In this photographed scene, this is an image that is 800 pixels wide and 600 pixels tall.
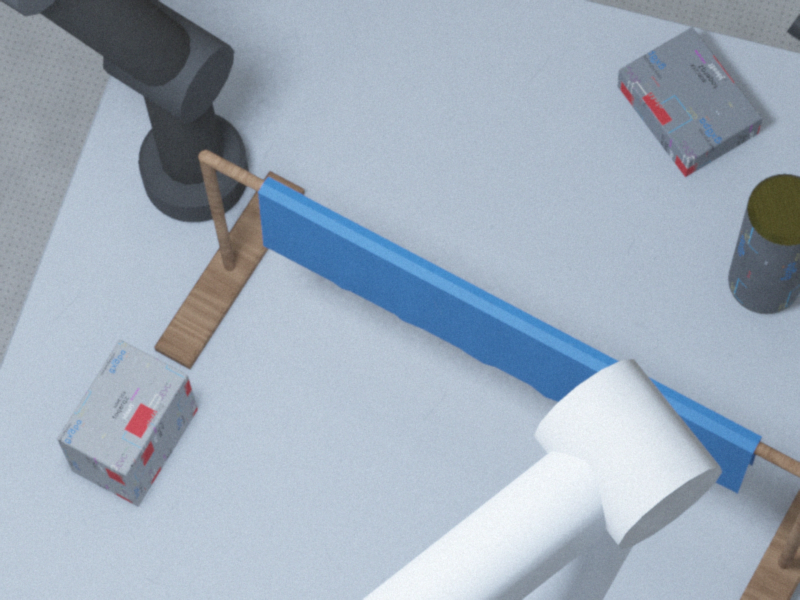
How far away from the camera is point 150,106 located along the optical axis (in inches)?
65.77

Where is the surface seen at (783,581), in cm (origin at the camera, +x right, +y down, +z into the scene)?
(26.3, 19.3, 167.7)

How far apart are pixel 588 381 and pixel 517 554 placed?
93 mm

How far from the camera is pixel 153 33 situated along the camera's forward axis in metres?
1.534

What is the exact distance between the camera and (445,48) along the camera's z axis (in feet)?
6.066

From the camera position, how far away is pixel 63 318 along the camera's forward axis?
1.774 metres

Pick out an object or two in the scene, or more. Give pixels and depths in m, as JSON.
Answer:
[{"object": "can", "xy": [768, 247], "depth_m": 1.653}]

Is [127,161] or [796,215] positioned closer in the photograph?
[796,215]

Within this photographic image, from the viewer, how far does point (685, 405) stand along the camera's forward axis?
1524mm

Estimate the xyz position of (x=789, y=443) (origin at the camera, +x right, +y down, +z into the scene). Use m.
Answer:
(0.275, 0.101, 1.727)

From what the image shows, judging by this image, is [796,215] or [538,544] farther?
[796,215]

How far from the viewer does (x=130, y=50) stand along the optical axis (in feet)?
4.994

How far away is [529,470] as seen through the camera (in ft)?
4.053

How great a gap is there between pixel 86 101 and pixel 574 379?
133.1cm

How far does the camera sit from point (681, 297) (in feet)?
5.805

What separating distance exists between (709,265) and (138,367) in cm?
42.2

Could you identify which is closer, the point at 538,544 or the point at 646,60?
the point at 538,544

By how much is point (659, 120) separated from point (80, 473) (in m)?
0.491
